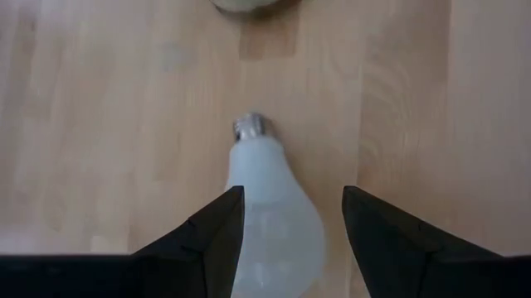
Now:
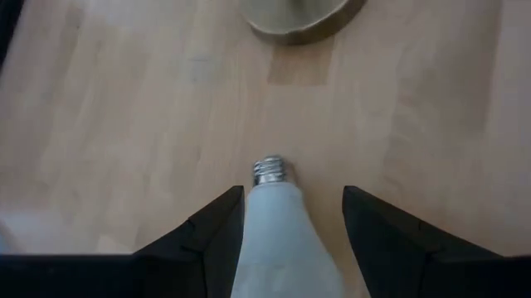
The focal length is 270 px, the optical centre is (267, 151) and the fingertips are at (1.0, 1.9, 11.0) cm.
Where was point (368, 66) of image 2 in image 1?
[335, 30]
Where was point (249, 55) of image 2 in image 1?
[217, 36]
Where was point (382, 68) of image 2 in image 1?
[348, 30]
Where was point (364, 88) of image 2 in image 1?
[333, 51]
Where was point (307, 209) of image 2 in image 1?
[289, 163]
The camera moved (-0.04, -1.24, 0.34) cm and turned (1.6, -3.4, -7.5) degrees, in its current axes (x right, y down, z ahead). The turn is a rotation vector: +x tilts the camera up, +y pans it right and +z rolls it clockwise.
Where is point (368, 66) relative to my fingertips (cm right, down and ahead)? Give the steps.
Same point in image 1: (335, 30)
Lens distortion: small
With the camera's turn undone = (335, 30) rotated by (-1.6, 3.4, 7.5) degrees = (366, 48)
Parallax in y = 48 - 66 = -18 px
Pixels from centre = 48 - 151 = -103 px
Depth = (focal length * move down - pixels from centre * move ahead) / parallax = (270 * (-1.24) - (-103) * 0.34) / (-18) = (-334.8 - (-35.02)) / (-18) = -299.78 / (-18) = 16.7 cm
Right of the camera = (x - centre x) * depth / focal length = (368 - 267) * 16.7 / 270 = 6.2 cm
Down from the camera = (y - centre y) * depth / focal length = (66 - 151) * 16.7 / 270 = -5.3 cm
From the fingertips = (right, down, depth) - fingertips = (6.2, -5.3, 16.7) - (1.0, 1.9, 11.0) = (5.2, -7.2, 5.7) cm
Is that point where the fingertips would close? no
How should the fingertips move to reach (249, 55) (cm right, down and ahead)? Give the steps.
Same point in image 1: (217, 36)
Lens distortion: small
With the camera's turn undone = (217, 36) rotated by (-1.6, 3.4, 7.5) degrees = (248, 41)
Parallax in y = 41 - 55 = -14 px
Pixels from centre = 41 - 151 = -110 px
Depth = (focal length * move down - pixels from centre * move ahead) / parallax = (270 * (-1.24) - (-110) * 0.34) / (-14) = (-334.8 - (-37.4)) / (-14) = -297.4 / (-14) = 21.2 cm
Right of the camera = (x - centre x) * depth / focal length = (249 - 267) * 21.2 / 270 = -1.4 cm
Down from the camera = (y - centre y) * depth / focal length = (55 - 151) * 21.2 / 270 = -7.5 cm
From the fingertips = (right, down, depth) - fingertips = (-1.4, -7.5, 21.2) - (1.0, 1.9, 11.0) = (-2.4, -9.4, 10.2) cm
Is that point where the fingertips would close? no
